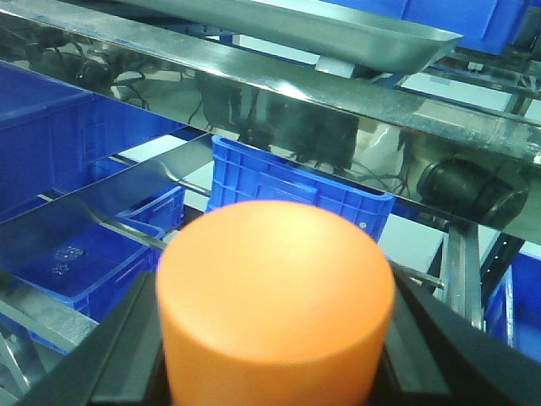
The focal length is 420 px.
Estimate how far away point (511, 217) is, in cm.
19.2
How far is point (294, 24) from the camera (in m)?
0.238
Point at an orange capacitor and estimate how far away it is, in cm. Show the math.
Position in the image: (275, 292)
Edges: (158, 303), (393, 303)
Apparent size = 393 - 158 = 235 px
Actual size ≈ 4.7 cm
Distance = focal length × actual size / apparent size = 420 × 4.7 / 235 = 8.4 cm
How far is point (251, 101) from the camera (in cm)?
22.5
